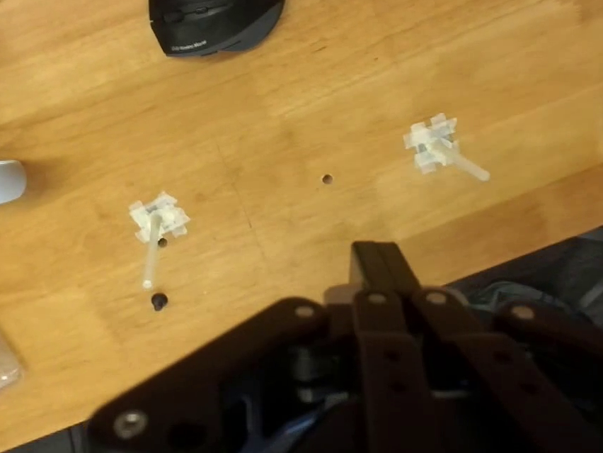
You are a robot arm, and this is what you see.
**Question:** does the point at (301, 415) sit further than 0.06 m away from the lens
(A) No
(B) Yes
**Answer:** B

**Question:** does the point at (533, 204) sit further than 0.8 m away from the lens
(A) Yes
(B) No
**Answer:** B

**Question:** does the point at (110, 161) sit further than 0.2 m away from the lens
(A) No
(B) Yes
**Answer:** B

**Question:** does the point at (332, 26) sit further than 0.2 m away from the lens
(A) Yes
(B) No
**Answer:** A

